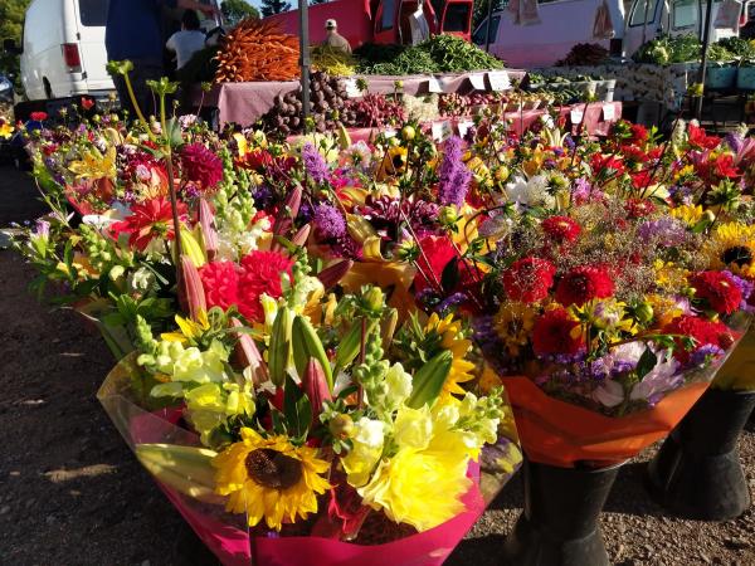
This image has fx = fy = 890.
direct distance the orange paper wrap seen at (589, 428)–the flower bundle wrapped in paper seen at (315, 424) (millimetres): 366
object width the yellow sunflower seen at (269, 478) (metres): 0.117
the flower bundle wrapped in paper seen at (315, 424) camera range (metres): 0.921
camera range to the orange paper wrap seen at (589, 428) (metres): 1.090
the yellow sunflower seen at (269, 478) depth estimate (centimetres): 90.0
